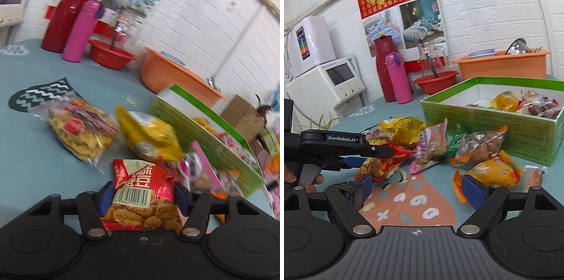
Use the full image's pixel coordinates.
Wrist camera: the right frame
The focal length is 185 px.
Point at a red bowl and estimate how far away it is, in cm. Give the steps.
Pixel: (436, 81)
Endpoints: (419, 86), (456, 79)
Size in the image = sqrt((456 - 419)^2 + (86 - 79)^2) = 38 px
Actual size ≈ 14.6 cm
Distance from the camera = focal length * actual size / size in the image = 185 * 14.6 / 38 = 71.1 cm
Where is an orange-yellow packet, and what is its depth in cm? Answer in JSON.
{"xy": [495, 171], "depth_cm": 18.3}
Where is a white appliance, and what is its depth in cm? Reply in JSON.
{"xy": [328, 80], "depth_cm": 76.2}
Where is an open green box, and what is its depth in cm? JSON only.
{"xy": [490, 121], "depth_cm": 25.5}
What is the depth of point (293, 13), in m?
0.89
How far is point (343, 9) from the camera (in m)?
0.78
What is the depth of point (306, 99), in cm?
85.8
